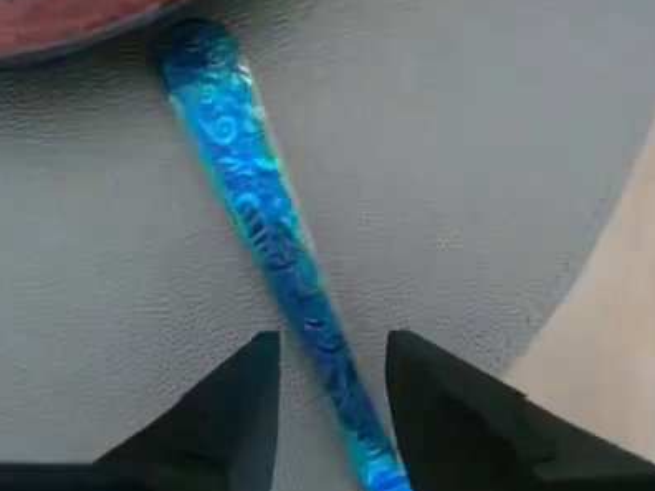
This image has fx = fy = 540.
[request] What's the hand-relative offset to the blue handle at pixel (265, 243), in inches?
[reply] left: 0.5 inches, up: 0.6 inches, forward: 0.8 inches
